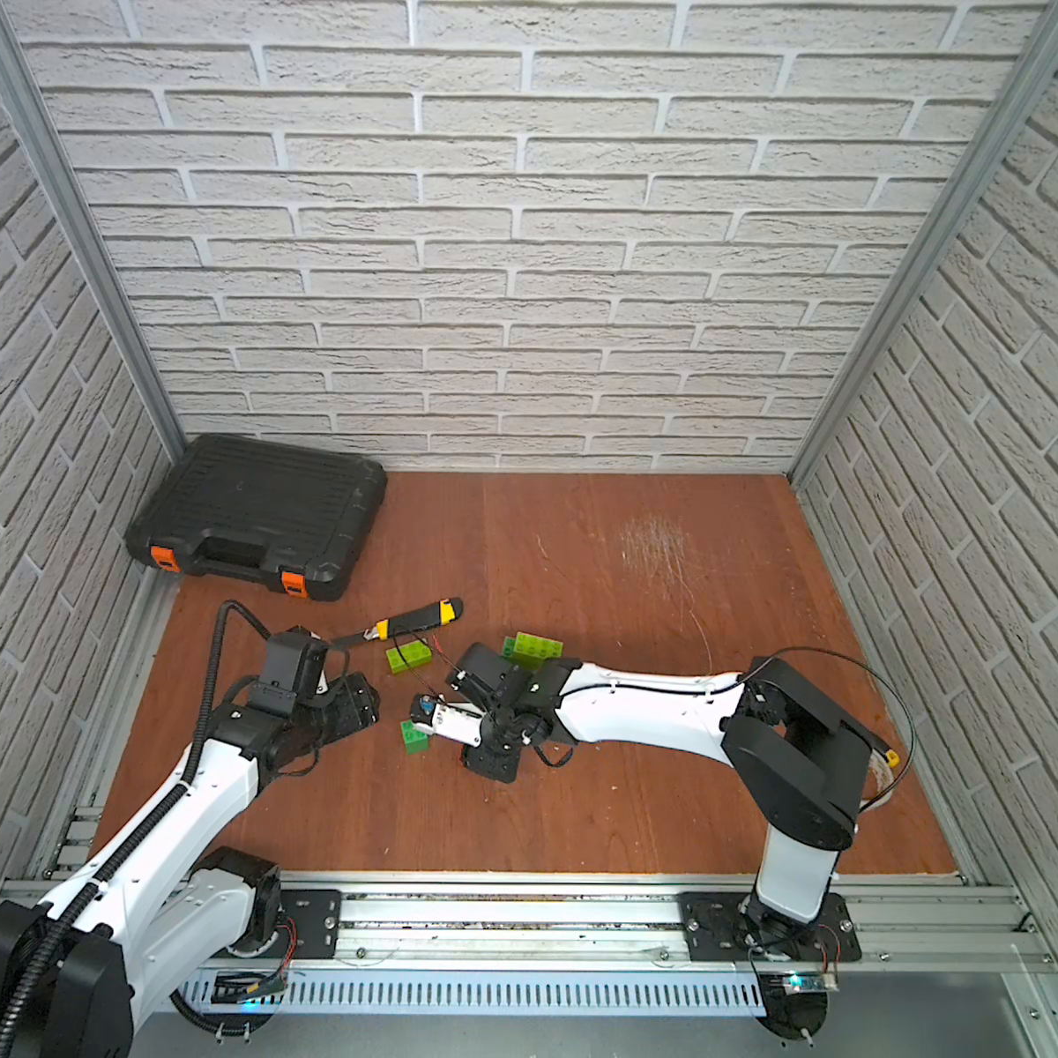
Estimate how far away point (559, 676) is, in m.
0.653
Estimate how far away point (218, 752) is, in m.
0.567
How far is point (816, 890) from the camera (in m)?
0.584
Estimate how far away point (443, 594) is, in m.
1.060
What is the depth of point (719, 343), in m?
1.064
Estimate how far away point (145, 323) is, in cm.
102.7
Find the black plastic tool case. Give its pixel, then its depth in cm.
(239, 507), 107.9 cm
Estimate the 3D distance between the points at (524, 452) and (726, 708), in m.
0.796
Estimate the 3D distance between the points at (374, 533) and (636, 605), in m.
0.468
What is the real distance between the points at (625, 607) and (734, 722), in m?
0.561
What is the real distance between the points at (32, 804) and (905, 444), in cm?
133.8
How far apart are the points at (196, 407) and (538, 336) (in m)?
0.628
